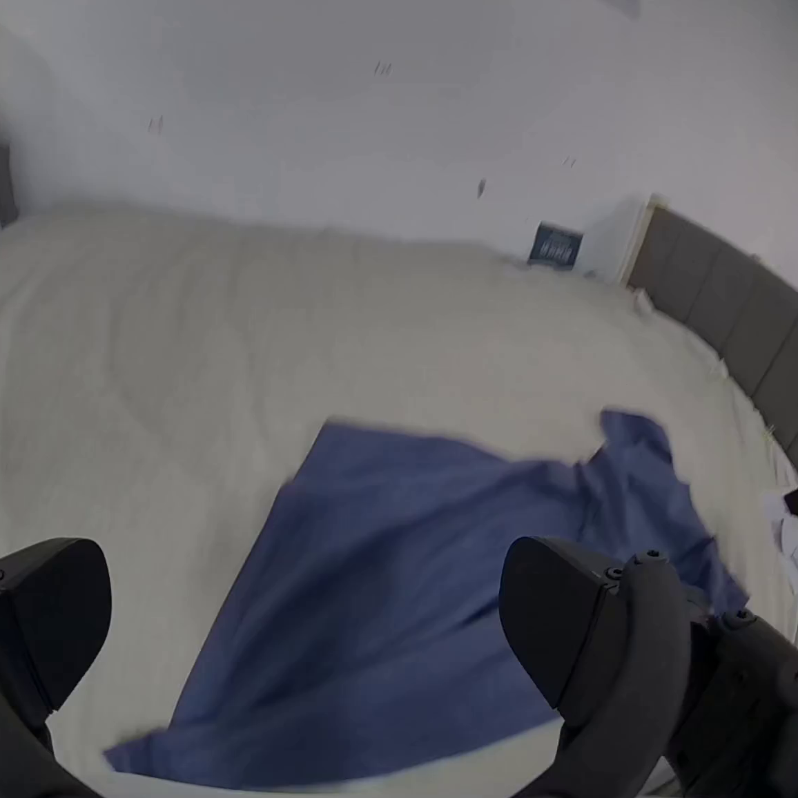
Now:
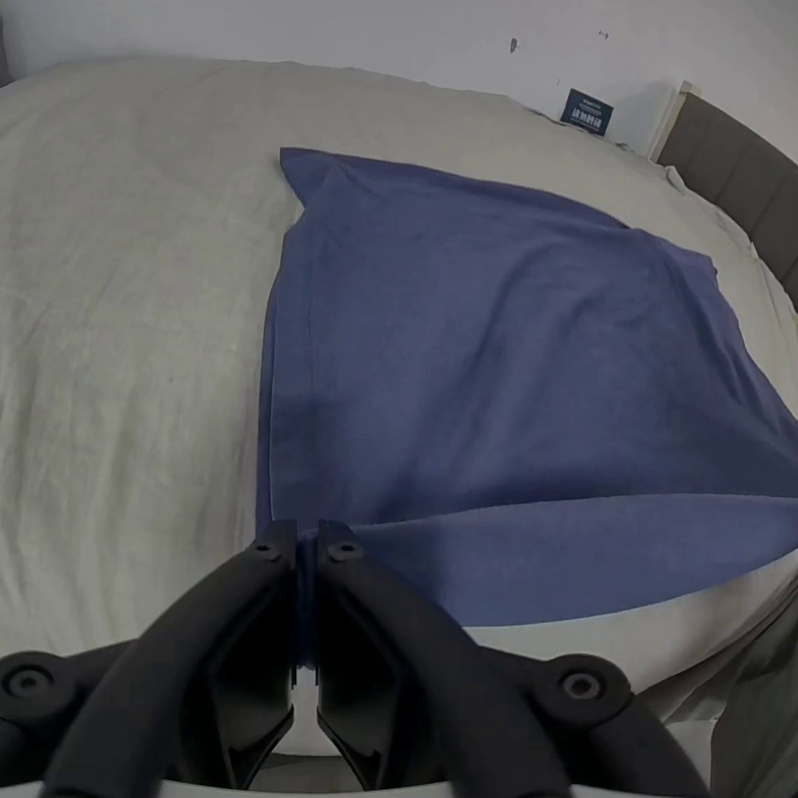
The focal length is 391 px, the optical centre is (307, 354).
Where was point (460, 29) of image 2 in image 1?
[429, 180]
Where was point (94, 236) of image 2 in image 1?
[68, 477]
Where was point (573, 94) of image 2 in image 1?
[542, 231]
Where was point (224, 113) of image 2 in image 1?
[188, 320]
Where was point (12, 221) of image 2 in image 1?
[3, 440]
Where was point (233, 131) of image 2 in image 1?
[192, 350]
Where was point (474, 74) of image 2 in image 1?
[444, 224]
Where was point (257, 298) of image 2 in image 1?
[189, 560]
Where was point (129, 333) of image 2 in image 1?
hidden
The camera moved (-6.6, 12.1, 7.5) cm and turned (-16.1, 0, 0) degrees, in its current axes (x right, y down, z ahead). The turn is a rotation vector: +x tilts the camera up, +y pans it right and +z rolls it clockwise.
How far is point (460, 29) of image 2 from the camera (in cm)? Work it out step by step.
Same point in image 1: (429, 180)
Lens distortion: too large to triangulate
Depth by eye ≈ 76.9 cm
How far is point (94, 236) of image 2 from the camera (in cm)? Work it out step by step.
Same point in image 1: (68, 477)
Lens distortion: too large to triangulate
Depth by eye ≈ 27.5 cm
